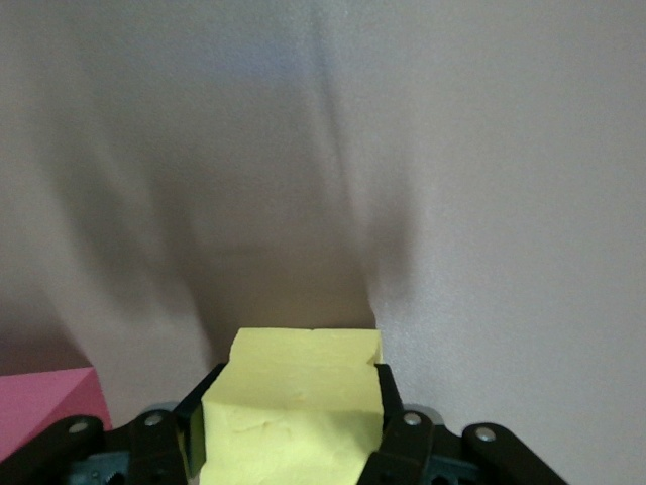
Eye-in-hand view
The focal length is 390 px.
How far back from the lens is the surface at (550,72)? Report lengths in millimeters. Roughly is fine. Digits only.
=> 145
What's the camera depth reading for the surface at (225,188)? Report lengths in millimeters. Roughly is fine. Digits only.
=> 156
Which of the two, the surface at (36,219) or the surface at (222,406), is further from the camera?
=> surface at (36,219)
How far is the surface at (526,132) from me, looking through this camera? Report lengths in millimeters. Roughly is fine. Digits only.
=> 151
